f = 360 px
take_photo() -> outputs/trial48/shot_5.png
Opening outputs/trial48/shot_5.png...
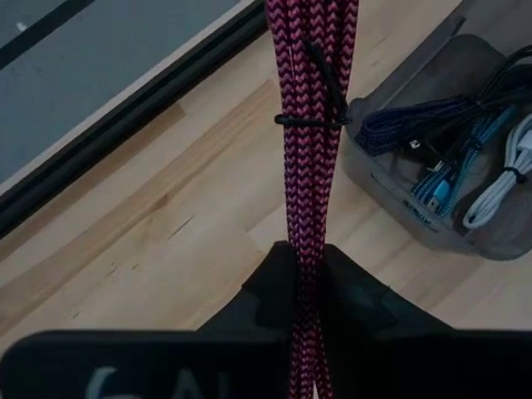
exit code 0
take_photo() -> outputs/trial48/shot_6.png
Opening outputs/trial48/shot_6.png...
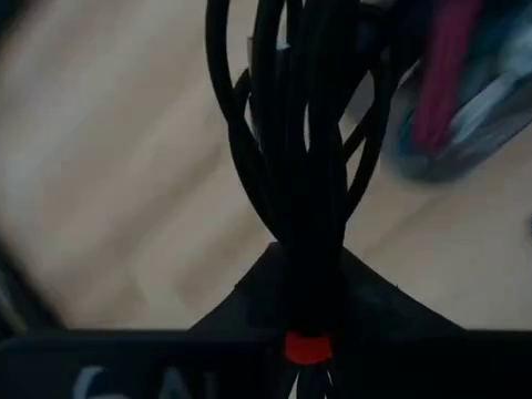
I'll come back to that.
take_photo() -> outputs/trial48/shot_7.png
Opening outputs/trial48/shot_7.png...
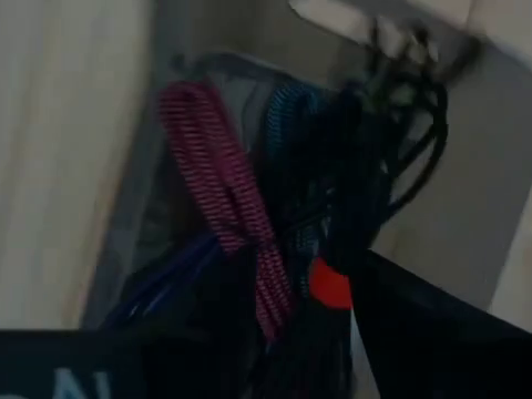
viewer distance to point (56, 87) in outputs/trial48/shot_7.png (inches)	6.3
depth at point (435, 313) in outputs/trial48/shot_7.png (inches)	2.5
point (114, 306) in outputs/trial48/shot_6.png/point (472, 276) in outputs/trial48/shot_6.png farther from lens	point (114, 306) in outputs/trial48/shot_6.png
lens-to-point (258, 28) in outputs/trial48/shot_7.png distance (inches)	6.9
